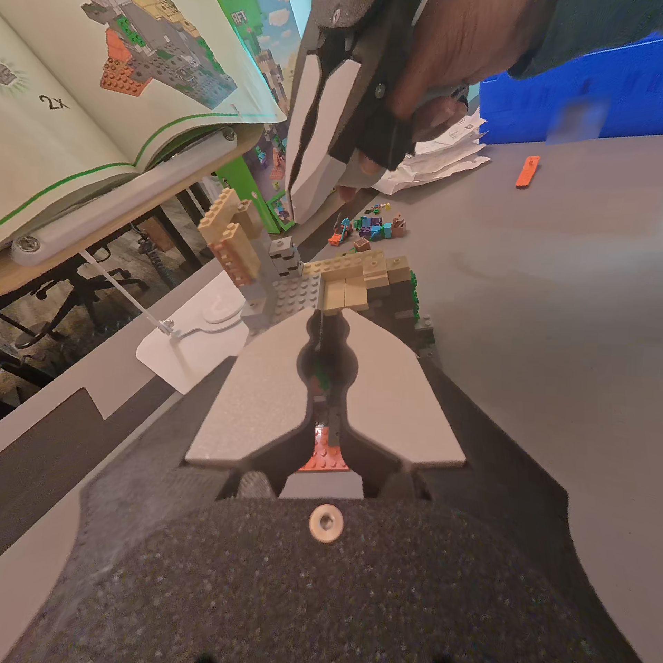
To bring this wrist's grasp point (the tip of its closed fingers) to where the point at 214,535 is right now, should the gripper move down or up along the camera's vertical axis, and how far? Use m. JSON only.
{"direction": "down", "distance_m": 0.044}

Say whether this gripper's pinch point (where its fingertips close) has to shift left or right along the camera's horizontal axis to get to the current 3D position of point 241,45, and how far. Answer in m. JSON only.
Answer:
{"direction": "left", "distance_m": 0.094}

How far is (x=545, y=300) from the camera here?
0.255 m

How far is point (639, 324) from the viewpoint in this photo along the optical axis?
217 mm

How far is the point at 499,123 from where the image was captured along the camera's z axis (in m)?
0.465

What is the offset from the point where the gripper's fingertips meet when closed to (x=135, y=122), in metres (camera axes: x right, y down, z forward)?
(-0.152, -0.155, 0.075)

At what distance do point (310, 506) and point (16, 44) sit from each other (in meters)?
0.348

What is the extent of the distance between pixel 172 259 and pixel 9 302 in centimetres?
117.4

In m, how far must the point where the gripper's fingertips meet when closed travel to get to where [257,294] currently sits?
0.066

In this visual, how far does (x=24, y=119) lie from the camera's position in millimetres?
187

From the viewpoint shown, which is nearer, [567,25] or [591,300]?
[567,25]

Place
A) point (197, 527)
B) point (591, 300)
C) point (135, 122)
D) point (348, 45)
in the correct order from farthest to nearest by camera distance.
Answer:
point (591, 300), point (135, 122), point (348, 45), point (197, 527)

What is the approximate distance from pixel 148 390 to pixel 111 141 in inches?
9.57

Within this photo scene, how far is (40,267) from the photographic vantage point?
0.215m

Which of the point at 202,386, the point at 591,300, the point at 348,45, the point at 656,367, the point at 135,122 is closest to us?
the point at 202,386

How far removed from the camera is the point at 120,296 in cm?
203.5

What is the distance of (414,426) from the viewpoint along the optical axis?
7.1 cm

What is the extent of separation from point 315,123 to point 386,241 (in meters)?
0.228

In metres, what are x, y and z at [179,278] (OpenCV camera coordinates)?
(-1.061, -0.372, 1.941)

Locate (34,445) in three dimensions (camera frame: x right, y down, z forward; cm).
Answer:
(-32.9, 12.6, 30.8)

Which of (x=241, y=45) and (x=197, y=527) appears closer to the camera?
(x=197, y=527)

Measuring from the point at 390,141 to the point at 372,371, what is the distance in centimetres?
15.4

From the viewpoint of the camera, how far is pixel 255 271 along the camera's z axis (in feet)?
0.578

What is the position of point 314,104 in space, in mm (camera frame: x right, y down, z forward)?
(-10, -136, 166)

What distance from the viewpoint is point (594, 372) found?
0.204 m

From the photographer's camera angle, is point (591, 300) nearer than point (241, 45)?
Yes

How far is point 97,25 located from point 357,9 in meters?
0.210
